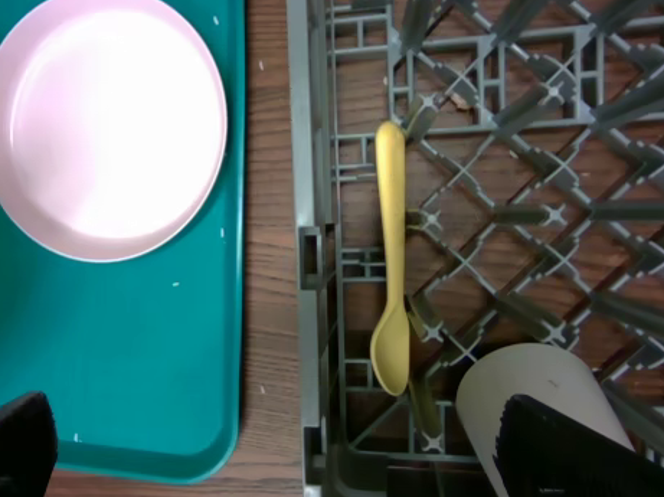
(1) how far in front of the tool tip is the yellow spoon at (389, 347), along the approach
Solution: 5.6 inches
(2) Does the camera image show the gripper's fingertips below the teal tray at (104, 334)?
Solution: yes
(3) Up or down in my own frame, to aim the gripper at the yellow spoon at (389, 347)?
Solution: down
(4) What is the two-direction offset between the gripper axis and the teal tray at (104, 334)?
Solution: 5.1 inches to the left, 5.3 inches down
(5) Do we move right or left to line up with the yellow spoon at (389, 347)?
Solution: right
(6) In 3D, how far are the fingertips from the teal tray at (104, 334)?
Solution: 11.3 inches
